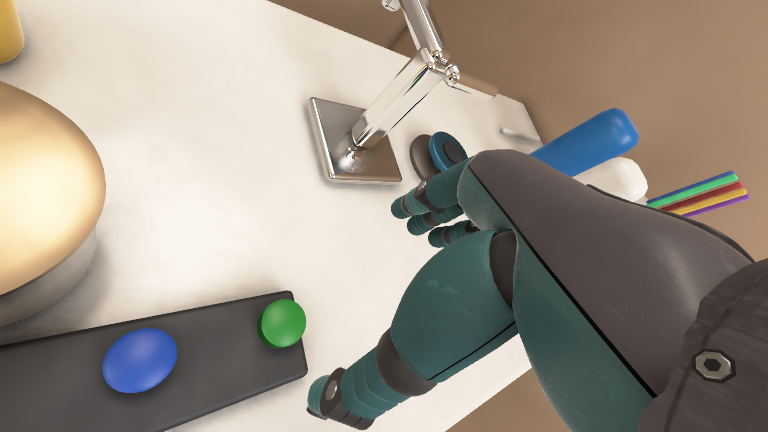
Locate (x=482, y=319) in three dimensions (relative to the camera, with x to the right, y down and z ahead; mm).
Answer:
(24, 26, 79)

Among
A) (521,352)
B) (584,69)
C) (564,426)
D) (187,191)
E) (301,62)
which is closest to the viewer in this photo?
(187,191)

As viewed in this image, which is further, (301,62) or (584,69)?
(584,69)

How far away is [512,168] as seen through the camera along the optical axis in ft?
0.326

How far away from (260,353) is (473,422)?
1.203 meters

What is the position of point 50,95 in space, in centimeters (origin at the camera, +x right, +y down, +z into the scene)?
(-28.4, -10.3, 27.1)

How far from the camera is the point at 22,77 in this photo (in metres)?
0.264

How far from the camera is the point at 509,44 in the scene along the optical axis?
102.7 cm

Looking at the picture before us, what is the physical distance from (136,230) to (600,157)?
0.788 meters

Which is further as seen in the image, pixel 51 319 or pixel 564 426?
pixel 564 426

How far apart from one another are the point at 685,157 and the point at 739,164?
86 mm

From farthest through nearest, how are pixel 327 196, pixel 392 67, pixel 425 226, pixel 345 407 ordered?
pixel 392 67 → pixel 327 196 → pixel 425 226 → pixel 345 407

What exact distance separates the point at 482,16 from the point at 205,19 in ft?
3.279

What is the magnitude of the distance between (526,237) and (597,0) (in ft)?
3.587

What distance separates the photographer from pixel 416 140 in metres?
0.548

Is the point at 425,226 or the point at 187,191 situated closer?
the point at 425,226

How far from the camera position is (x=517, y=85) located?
1011mm

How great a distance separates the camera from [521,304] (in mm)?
69

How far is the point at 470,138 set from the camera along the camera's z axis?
696 mm

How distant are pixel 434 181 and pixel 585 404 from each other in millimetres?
113

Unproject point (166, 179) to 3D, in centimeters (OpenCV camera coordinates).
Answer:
(-20.4, -3.4, 29.9)

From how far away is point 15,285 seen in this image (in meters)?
0.150

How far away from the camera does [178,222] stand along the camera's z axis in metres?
0.291
